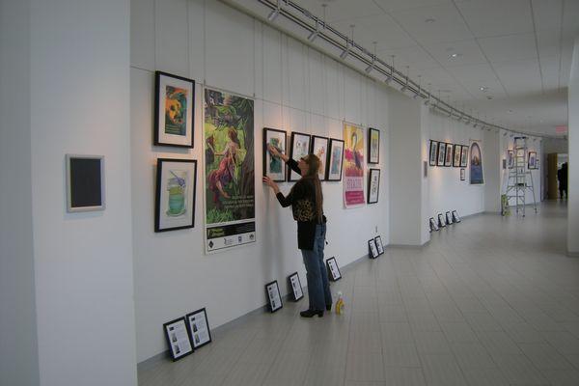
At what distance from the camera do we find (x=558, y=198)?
3092 cm

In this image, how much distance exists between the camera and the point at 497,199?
20.4 m

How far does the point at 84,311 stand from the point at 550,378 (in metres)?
3.77

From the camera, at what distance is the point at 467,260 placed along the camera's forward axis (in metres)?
9.49

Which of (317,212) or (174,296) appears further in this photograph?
(317,212)

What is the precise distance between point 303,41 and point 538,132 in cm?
2335

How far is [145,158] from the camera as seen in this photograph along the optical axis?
13.4ft

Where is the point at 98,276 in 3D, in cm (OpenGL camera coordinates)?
(-123, -54, -290)

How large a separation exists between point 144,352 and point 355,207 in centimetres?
567

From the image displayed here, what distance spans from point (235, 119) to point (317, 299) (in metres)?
2.46

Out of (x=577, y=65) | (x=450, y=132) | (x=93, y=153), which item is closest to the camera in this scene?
(x=93, y=153)

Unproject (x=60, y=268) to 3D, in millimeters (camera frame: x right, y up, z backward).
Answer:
(-1360, -450, -2664)

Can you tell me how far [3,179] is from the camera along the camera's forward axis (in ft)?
8.66

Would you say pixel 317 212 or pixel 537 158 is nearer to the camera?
pixel 317 212

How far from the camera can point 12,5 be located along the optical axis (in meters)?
2.59

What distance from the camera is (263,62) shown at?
19.4 ft

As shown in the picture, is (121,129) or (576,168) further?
(576,168)

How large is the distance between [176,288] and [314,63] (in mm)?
4483

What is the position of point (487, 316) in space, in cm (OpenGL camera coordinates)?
(249, -154, -564)

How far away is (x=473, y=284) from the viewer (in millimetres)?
7332

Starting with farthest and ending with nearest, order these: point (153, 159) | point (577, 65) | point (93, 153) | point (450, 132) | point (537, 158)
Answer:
point (537, 158), point (450, 132), point (577, 65), point (153, 159), point (93, 153)

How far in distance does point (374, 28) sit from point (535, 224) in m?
12.3

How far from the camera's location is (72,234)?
274cm
